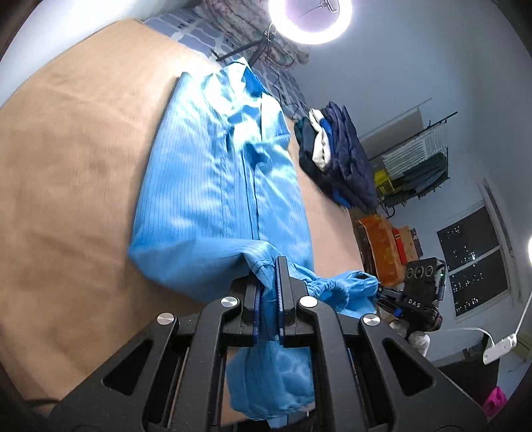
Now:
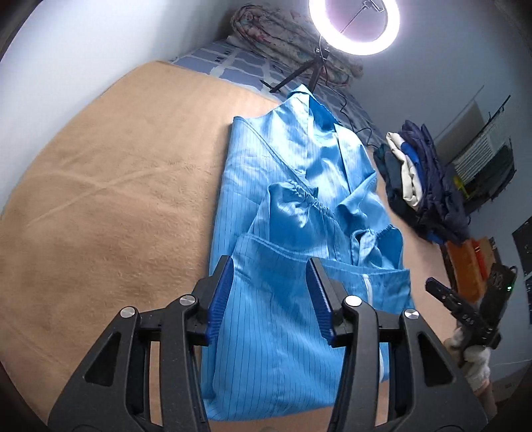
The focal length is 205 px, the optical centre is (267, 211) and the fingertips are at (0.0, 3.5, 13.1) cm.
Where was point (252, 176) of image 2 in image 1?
[188, 111]
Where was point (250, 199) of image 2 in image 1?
[184, 123]
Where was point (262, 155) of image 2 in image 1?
[198, 100]
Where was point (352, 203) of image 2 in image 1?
[259, 145]
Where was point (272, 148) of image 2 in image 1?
[206, 97]
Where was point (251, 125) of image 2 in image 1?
[194, 80]
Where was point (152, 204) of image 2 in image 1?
[116, 116]
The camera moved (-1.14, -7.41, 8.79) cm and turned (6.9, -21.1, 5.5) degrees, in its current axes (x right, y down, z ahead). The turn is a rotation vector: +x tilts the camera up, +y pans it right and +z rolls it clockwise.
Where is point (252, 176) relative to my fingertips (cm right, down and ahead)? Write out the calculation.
In image 1: (188, 111)
Lens distortion: too large to triangulate
Estimated depth ≈ 23.3 cm
Right of the camera = (x - centre x) · depth / focal length = (252 - 267) · 23.3 / 205 = -1.7 cm
Down from the camera = (y - centre y) · depth / focal length = (176 - 211) · 23.3 / 205 = -4.0 cm
From the fingertips = (right, down, depth) - fingertips = (-1.7, -4.0, 23.3) - (0.0, 3.5, 13.1) = (-1.7, -7.5, 10.2) cm
Would closing now pinch that exact spot? no
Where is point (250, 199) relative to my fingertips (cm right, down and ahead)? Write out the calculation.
In image 1: (184, 123)
Lens distortion: too large to triangulate
Estimated depth ≈ 21.5 cm
Right of the camera = (x - centre x) · depth / focal length = (250 - 267) · 21.5 / 205 = -1.8 cm
Down from the camera = (y - centre y) · depth / focal length = (199 - 211) · 21.5 / 205 = -1.3 cm
From the fingertips = (right, down, depth) - fingertips = (-1.8, -1.3, 21.5) - (0.0, 3.5, 13.1) = (-1.8, -4.8, 8.4) cm
Would closing now pinch that exact spot? no
